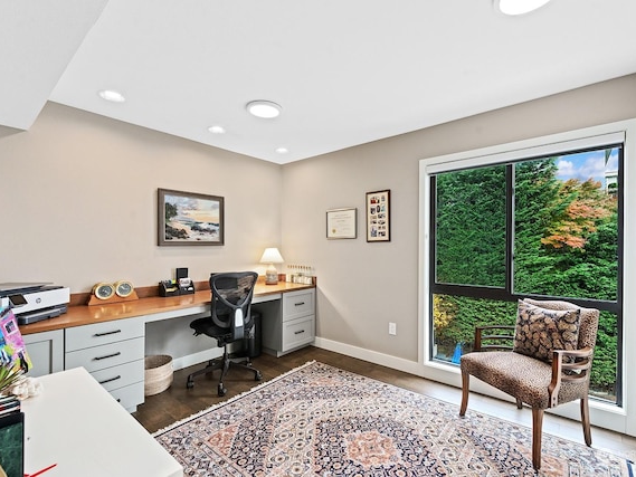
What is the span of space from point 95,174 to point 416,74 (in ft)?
8.61

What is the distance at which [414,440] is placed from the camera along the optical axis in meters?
2.07

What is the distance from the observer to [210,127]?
3053 mm

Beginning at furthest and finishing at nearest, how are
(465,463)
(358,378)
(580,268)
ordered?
1. (358,378)
2. (580,268)
3. (465,463)

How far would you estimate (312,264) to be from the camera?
4.00 meters

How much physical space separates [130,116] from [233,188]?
1232 mm

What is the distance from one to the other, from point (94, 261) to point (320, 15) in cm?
256

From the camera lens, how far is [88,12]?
1287 millimetres

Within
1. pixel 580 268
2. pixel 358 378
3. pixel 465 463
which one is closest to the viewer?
pixel 465 463

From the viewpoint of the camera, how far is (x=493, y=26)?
163cm

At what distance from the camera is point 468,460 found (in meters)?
1.87

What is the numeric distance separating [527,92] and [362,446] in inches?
104

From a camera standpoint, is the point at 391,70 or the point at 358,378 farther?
the point at 358,378

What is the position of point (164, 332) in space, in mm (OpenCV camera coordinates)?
(-1473, 906, 3216)

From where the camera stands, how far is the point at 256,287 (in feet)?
12.1

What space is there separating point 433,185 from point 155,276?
9.07 ft

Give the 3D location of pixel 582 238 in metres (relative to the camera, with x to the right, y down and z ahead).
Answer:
(1.93, 0.00, 2.35)

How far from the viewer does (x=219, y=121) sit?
2895 mm

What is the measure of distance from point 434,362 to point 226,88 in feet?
9.49

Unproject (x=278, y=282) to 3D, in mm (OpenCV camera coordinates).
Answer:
(-494, 555, 4206)

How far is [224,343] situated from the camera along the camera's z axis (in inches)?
115

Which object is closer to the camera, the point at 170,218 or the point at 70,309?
the point at 70,309

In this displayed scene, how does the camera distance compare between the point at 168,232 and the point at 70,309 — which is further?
the point at 168,232
